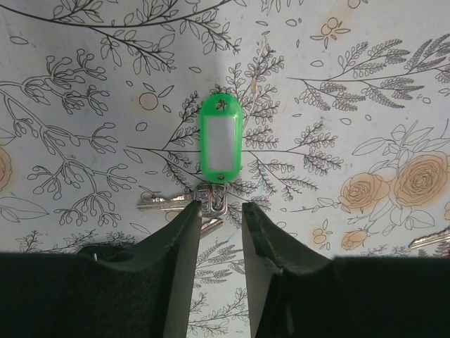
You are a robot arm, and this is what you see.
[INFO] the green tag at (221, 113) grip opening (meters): 0.022
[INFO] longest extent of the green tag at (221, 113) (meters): 0.048
